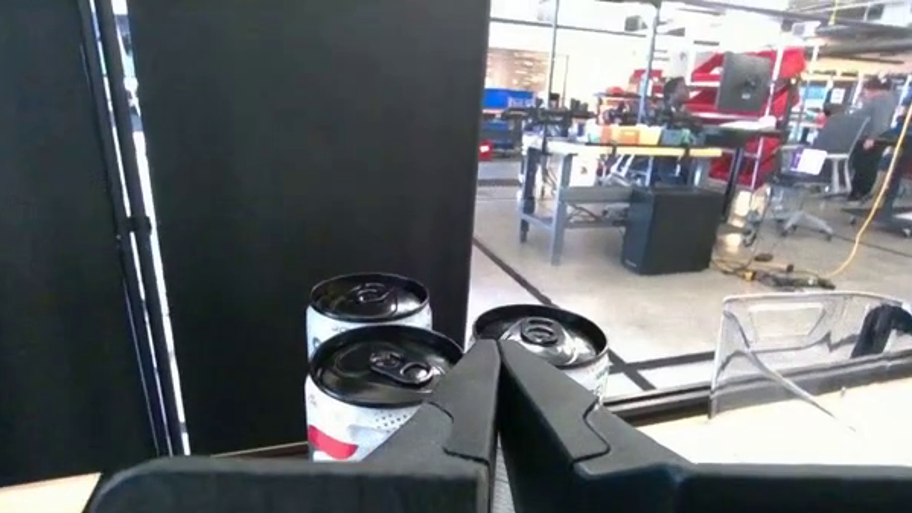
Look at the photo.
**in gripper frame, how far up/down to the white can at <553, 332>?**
3.6 cm down.

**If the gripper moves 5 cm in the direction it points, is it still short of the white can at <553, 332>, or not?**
Yes.

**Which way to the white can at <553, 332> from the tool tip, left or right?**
right

